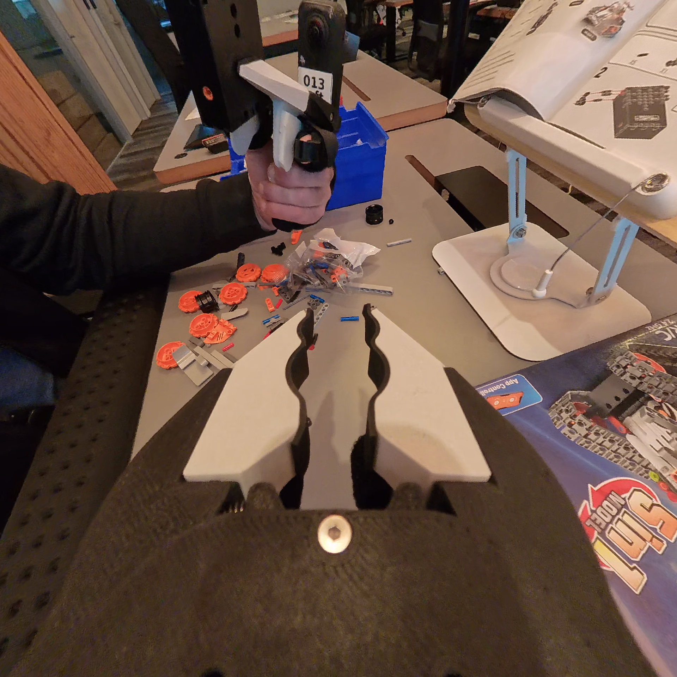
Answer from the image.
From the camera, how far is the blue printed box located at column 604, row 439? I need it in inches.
It's about 7.8 inches away.
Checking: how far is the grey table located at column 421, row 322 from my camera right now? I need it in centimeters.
Estimated at 35.7 centimeters.
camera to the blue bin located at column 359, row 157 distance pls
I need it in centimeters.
Looks like 47.0 centimeters.
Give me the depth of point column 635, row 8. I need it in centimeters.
Its depth is about 20.2 centimeters.
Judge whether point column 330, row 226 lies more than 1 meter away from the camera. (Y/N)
N
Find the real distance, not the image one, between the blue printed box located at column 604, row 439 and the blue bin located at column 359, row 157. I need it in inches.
I get 19.0 inches.
